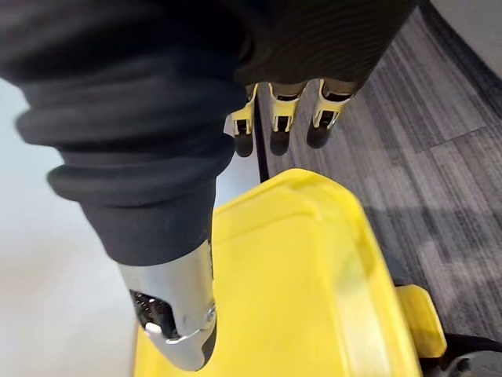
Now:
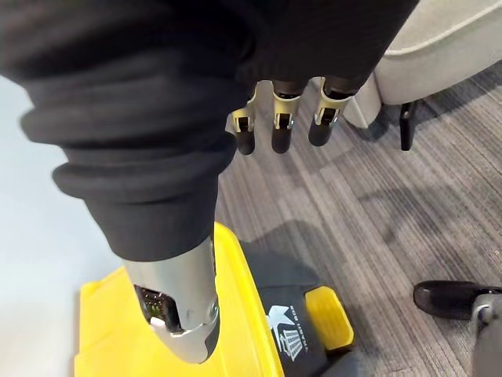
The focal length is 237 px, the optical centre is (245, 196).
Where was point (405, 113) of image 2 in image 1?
out of view
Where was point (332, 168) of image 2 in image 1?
[450, 149]
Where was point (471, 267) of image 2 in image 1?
out of view
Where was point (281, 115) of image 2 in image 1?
on the gripper
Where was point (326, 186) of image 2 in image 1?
[437, 169]
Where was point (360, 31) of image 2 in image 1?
on the gripper
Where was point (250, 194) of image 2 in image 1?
[329, 166]
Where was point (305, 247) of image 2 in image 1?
[394, 236]
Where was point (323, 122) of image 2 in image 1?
on the gripper
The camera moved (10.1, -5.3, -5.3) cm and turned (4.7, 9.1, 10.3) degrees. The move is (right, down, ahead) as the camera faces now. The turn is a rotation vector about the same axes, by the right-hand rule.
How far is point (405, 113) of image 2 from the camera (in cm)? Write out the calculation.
Same point in image 1: out of view, so can't triangulate
Estimated depth ≈ 48.4 cm
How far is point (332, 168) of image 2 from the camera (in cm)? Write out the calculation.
Same point in image 1: (450, 149)
Lens distortion: small
With the camera's turn undone = (450, 149) rotated by (-4.7, -9.1, -10.3) degrees = (381, 145)
Disparity in x = 381 - 332 = 49 px
Pixels from centre = 381 - 245 = 136 px
Depth = (focal length * move right - pixels from centre * move ahead) / disparity = (237 * 10.1 - 136 * (-5.3)) / 49 = (2393.7 - (-720.8)) / 49 = 3114.5 / 49 = 63.6 cm
